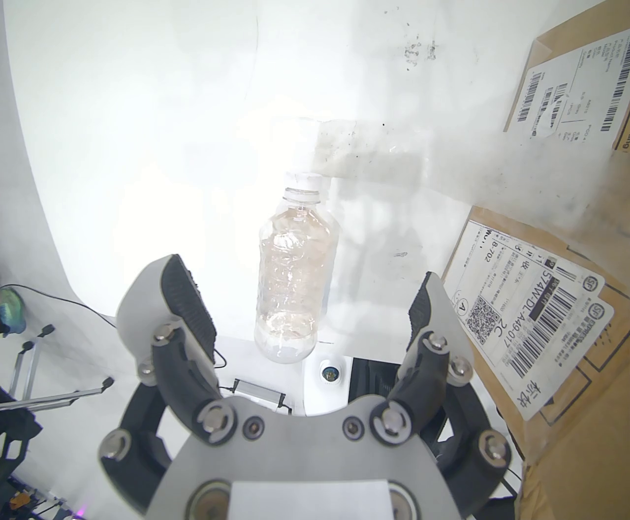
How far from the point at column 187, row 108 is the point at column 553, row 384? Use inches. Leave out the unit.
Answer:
12.6
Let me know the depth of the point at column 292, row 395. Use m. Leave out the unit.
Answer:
1.220
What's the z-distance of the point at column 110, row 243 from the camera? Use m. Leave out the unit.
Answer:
0.276
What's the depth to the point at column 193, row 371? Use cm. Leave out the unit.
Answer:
7.1
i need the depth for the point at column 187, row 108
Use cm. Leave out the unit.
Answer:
20.4
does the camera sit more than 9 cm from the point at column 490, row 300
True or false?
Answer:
True.
